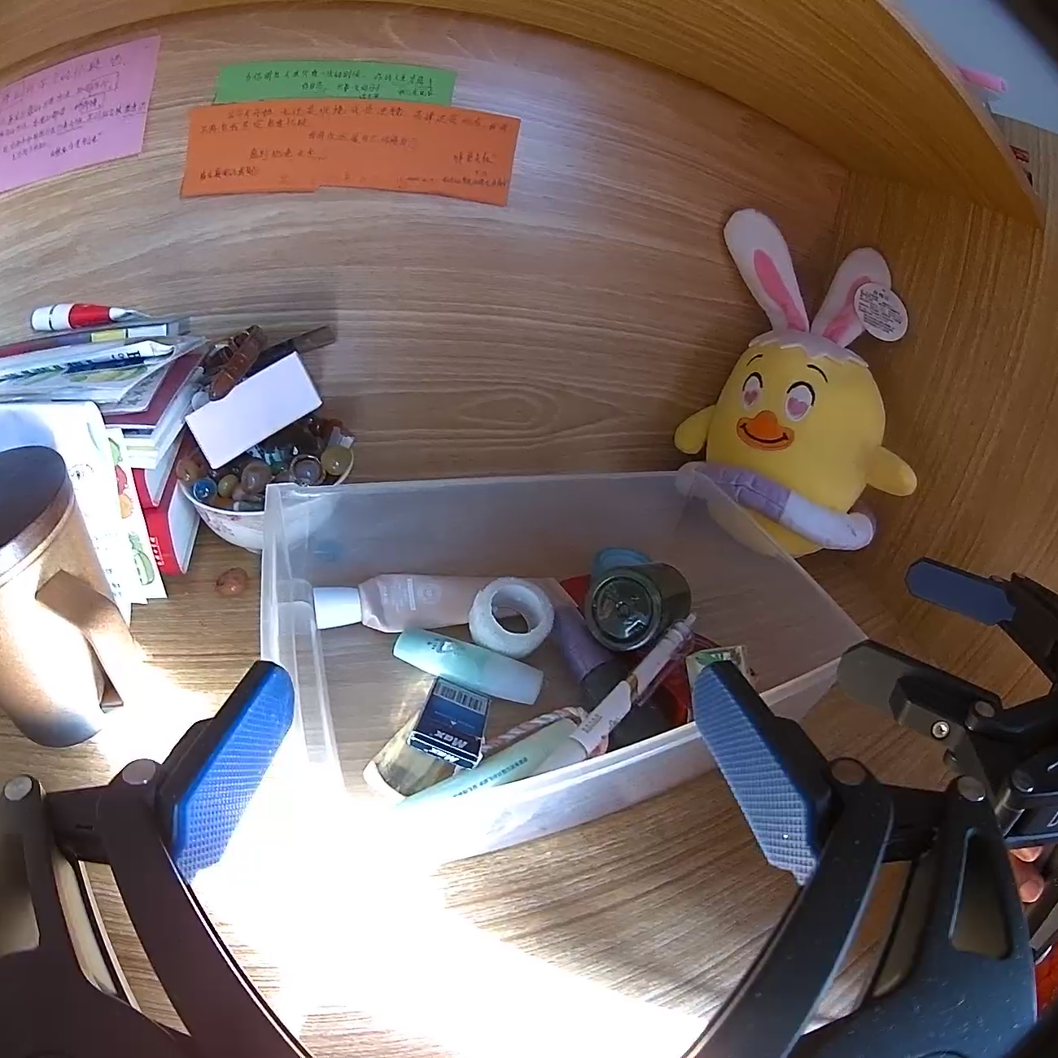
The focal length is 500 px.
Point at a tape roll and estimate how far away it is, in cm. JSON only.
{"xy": [510, 592], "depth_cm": 24.8}
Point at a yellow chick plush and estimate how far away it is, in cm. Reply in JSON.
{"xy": [790, 435], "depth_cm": 30.5}
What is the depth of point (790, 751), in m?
0.070
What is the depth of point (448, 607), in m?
0.260
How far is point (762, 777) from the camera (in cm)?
7.3
